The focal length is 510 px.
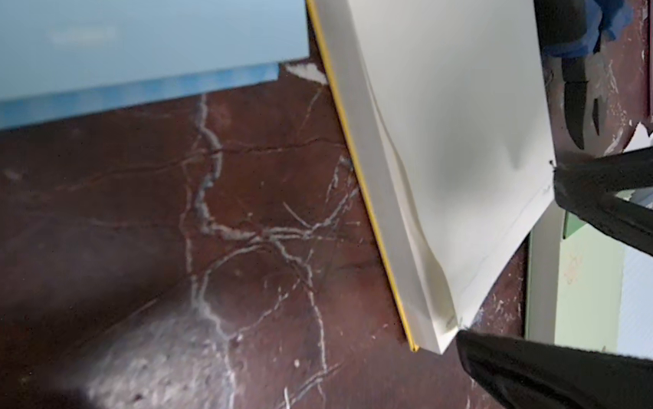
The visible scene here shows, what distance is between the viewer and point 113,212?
96mm

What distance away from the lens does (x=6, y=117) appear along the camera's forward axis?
8.1 centimetres

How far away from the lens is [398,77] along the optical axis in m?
0.131

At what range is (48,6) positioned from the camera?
0.070 m

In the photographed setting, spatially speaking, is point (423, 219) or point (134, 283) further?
point (423, 219)

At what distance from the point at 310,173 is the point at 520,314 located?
0.145 metres

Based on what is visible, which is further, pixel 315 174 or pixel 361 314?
pixel 361 314

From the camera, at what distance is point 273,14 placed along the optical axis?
97 mm

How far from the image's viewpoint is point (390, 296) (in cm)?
16.1

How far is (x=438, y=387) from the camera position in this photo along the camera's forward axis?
0.622 feet

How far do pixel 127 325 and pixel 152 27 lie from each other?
0.176 ft

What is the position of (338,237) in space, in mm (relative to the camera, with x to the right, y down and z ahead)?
(3, 8, 141)

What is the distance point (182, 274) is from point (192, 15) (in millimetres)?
50

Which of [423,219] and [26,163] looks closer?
[26,163]

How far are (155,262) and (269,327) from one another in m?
0.036

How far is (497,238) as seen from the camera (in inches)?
7.03

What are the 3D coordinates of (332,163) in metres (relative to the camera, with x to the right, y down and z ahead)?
(0.001, -0.010, 0.136)

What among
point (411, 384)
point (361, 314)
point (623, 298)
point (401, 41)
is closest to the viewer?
point (401, 41)

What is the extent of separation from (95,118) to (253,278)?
0.050m

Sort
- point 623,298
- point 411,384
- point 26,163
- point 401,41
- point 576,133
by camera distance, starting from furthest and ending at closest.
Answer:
point 623,298 → point 576,133 → point 411,384 → point 401,41 → point 26,163

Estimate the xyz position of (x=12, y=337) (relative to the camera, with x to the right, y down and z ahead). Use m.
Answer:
(-0.053, 0.021, 0.087)

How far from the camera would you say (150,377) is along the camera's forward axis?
106 mm

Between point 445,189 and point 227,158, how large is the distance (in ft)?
0.230
